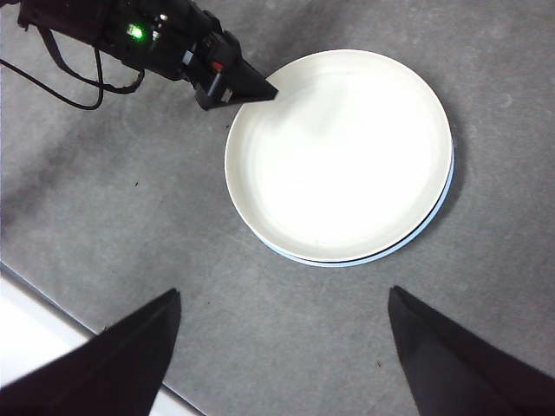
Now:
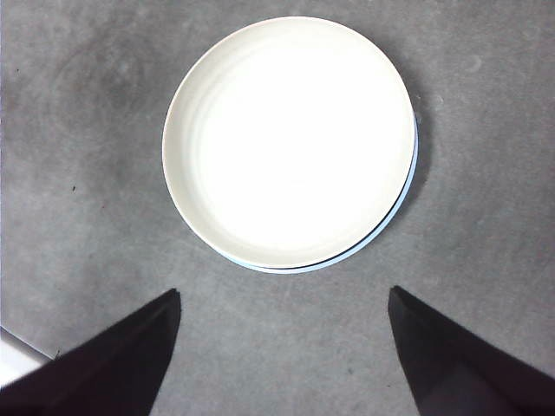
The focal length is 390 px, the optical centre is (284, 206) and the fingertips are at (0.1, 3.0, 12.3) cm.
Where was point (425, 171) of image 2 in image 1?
[458, 189]
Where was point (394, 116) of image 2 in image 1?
[433, 138]
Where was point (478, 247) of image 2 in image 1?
[504, 259]
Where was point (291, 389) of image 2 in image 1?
[322, 377]
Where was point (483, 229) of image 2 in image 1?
[509, 243]
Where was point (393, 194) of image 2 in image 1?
[428, 204]
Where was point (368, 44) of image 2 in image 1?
[413, 76]
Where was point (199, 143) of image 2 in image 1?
[254, 151]
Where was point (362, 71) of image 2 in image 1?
[406, 99]
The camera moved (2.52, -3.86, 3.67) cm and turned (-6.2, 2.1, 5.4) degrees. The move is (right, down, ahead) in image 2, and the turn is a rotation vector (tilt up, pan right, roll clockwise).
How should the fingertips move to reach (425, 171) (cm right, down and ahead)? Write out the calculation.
Same point in image 1: (458, 189)
Lens distortion: small
With the camera's turn undone = (458, 189) rotated by (6.2, -2.1, -5.4) degrees = (439, 131)
Shift in y = 131 - 171 = -40 px
Pixels from centre = 131 - 206 = -75 px
Depth = (focal length * move down - pixels from centre * move ahead) / shift = (390 * (-3.86) - (-75) * 3.67) / (-40) = (-1505.4 - (-275.25)) / (-40) = -1230.15 / (-40) = 30.8 cm
Right of the camera = (x - centre x) * depth / focal length = (425 - 284) * 30.8 / 390 = 11.1 cm
Down from the camera = (y - centre y) * depth / focal length = (171 - 206) * 30.8 / 390 = -2.8 cm
Offset = (right, down, depth) - fingertips = (11.1, -2.8, 30.8) - (0.1, 3.0, 12.3) = (11.0, -5.8, 18.5) cm
Between the fingers? no
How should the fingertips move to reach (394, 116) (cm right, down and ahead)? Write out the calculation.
Same point in image 1: (433, 138)
Lens distortion: small
With the camera's turn undone = (433, 138) rotated by (6.2, -2.1, -5.4) degrees = (411, 81)
Shift in y = 81 - 116 = -35 px
Pixels from centre = 81 - 206 = -125 px
Depth = (focal length * move down - pixels from centre * move ahead) / shift = (390 * (-3.86) - (-125) * 3.67) / (-35) = (-1505.4 - (-458.75)) / (-35) = -1046.65 / (-35) = 29.9 cm
Right of the camera = (x - centre x) * depth / focal length = (394 - 284) * 29.9 / 390 = 8.4 cm
Down from the camera = (y - centre y) * depth / focal length = (116 - 206) * 29.9 / 390 = -6.9 cm
Offset = (right, down, depth) - fingertips = (8.4, -6.9, 29.9) - (0.1, 3.0, 12.3) = (8.3, -9.9, 17.6) cm
Between the fingers? no
